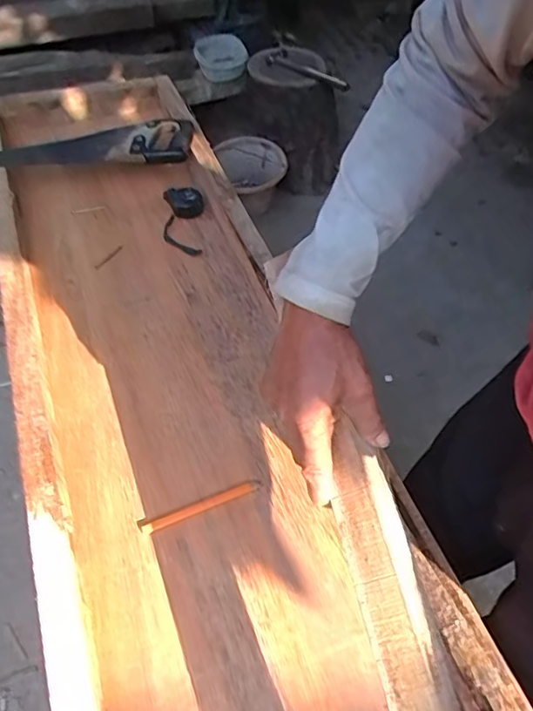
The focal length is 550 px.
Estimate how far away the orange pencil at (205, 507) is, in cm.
67.8
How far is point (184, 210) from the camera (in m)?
0.995
